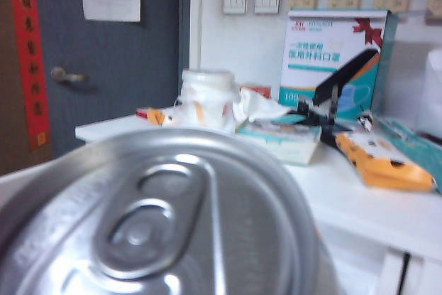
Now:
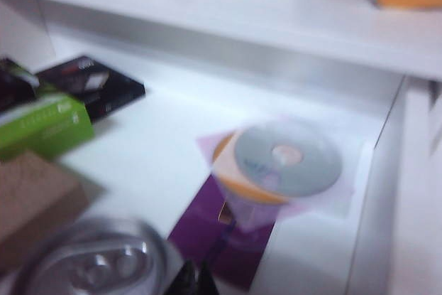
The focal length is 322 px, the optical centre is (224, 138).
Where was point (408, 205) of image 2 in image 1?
out of view
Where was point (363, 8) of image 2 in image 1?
[355, 185]
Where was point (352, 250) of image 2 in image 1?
out of view
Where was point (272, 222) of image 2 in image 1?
out of view
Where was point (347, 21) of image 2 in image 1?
[341, 196]
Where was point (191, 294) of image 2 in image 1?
on the gripper
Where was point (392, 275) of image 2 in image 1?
out of view
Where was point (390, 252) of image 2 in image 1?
out of view
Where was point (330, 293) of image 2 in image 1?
out of view
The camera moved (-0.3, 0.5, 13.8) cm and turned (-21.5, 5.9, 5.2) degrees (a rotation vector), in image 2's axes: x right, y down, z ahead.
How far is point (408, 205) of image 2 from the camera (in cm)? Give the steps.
Same point in image 1: out of view, so can't triangulate
Depth ~ 18.3 cm
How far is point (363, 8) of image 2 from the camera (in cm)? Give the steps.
Same point in image 1: (355, 185)
Lens distortion: small
Corrected for the turn = (355, 185) rotated by (21.5, -5.9, -5.2) degrees = (318, 52)
Disparity in x = 318 - 363 = -45 px
Pixels from centre = 318 - 224 = 94 px
Depth = (focal length * move right - pixels from centre * move ahead) / disparity = (322 * (-0.3) - 94 * 13.8) / (-45) = (-96.6 - 1297.2) / (-45) = -1393.8 / (-45) = 31.0 cm
